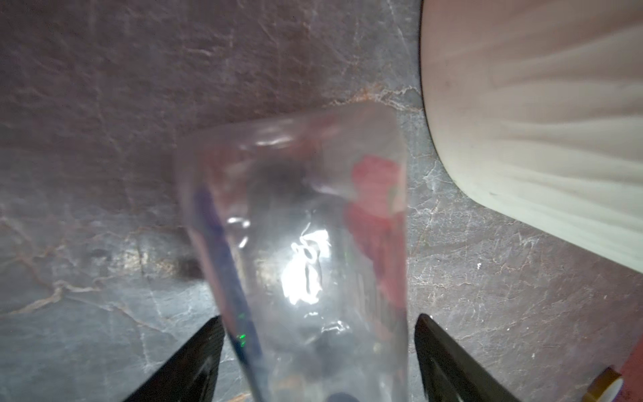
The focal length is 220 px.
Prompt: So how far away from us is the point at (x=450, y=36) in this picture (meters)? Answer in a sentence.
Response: The depth is 0.097 m.

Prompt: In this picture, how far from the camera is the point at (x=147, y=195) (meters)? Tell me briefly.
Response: Close to 0.094 m.

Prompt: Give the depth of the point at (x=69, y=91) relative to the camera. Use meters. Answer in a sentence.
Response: I'd estimate 0.077 m.

